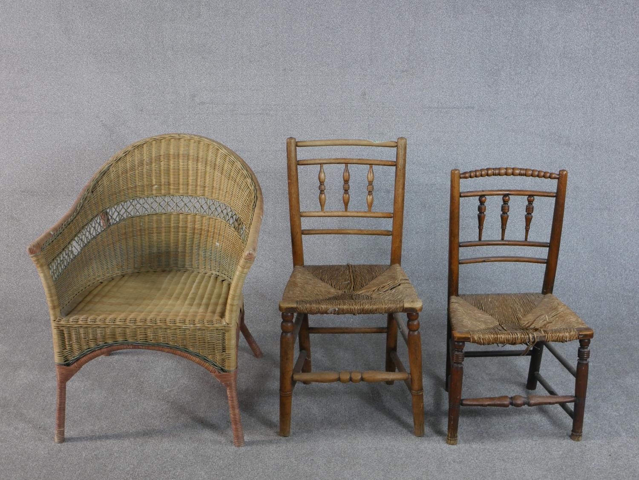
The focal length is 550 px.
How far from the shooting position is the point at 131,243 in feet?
6.79

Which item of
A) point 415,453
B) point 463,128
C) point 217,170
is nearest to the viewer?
point 415,453

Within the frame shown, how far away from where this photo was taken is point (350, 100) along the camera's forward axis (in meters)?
2.35

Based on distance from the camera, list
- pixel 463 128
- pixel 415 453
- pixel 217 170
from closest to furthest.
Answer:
pixel 415 453 → pixel 217 170 → pixel 463 128

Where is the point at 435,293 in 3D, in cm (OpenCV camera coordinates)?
(56, 26, 262)

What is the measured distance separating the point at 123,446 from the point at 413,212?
1.51 metres

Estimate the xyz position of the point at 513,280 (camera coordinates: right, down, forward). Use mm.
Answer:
(928, 192, 2613)

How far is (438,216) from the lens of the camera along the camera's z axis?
2.49 m

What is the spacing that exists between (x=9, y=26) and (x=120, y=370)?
1.54 m

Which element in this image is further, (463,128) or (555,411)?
(463,128)

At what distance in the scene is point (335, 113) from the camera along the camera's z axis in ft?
7.77

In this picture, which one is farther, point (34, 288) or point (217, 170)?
point (34, 288)

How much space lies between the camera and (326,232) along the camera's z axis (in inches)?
78.4

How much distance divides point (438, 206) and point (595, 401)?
1.00 metres

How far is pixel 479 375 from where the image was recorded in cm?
214

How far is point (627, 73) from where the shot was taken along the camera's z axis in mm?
2301

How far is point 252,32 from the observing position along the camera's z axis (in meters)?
2.30

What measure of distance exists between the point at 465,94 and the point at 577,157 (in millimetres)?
572

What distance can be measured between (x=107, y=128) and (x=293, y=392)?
1420 mm

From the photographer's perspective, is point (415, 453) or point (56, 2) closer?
point (415, 453)

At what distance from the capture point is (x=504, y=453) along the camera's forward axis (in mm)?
1682

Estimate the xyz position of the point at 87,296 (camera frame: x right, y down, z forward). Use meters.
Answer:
(-0.77, 0.19, 1.83)

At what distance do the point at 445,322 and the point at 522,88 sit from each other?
3.60 ft
